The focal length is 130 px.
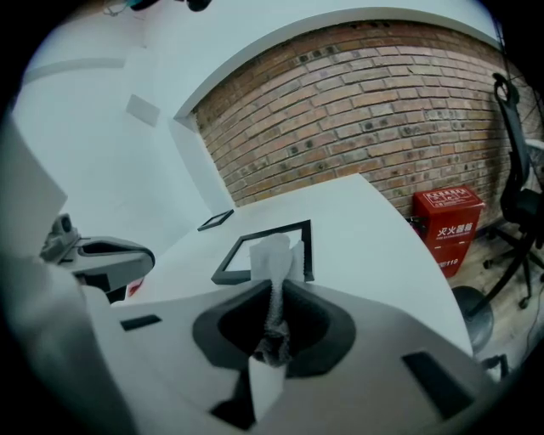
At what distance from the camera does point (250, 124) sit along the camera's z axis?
0.584 m

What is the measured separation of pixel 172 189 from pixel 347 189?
0.778 m

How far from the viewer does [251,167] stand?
2.311ft

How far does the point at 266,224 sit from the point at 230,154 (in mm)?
617

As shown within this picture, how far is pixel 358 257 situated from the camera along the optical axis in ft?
0.406

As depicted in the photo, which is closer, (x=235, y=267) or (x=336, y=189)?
(x=235, y=267)

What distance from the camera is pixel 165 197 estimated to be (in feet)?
1.733

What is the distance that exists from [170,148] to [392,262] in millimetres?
948

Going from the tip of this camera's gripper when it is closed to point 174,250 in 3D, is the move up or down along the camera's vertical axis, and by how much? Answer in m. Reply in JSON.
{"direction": "down", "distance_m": 0.083}

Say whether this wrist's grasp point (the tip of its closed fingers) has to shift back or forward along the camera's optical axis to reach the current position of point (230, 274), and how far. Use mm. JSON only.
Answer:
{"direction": "forward", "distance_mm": 60}

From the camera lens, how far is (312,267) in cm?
12.8

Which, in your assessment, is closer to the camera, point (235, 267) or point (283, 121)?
point (235, 267)

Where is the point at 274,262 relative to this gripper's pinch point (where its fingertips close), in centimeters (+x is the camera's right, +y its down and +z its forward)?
(0.4, -1.0, 1.1)

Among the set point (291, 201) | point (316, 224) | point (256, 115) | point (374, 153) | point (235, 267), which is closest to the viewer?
point (235, 267)

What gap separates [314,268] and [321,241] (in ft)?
0.155

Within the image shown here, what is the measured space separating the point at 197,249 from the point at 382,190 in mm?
827

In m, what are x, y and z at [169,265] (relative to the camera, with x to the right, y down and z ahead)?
(-0.332, 0.150, 0.313)

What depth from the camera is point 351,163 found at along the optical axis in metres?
0.534

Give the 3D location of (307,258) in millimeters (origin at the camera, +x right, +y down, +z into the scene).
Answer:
(35, 48, 141)

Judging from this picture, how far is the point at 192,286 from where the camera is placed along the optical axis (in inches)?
7.34

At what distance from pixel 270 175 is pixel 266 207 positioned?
34.1 centimetres

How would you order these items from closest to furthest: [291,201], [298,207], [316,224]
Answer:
[316,224], [298,207], [291,201]

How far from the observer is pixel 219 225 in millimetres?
465

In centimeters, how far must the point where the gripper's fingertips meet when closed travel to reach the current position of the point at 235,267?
10.1

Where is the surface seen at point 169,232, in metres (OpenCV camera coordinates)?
(-0.545, 0.078, 0.534)

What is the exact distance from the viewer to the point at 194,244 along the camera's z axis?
1.285 feet

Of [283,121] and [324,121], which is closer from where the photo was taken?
[324,121]
